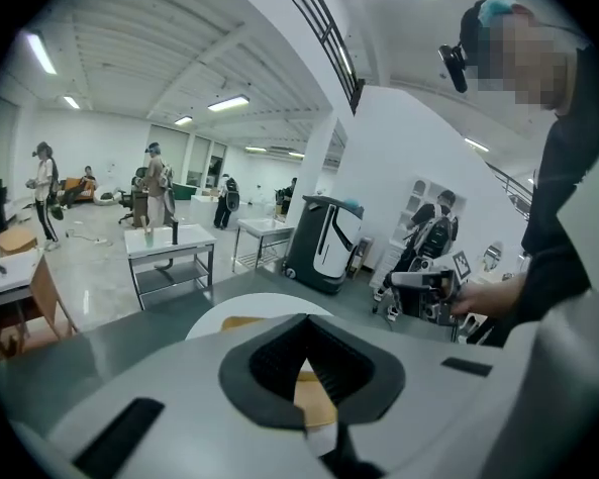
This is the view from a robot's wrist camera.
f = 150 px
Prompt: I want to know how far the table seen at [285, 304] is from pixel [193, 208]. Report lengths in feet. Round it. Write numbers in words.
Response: Thirteen feet.

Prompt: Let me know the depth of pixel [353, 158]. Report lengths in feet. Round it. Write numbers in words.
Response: Eight feet.

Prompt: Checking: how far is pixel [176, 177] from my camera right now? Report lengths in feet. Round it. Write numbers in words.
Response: Fourteen feet.

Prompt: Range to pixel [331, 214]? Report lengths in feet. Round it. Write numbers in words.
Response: Five feet.

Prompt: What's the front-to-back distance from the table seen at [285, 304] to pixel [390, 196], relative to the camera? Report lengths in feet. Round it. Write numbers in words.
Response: Six feet.

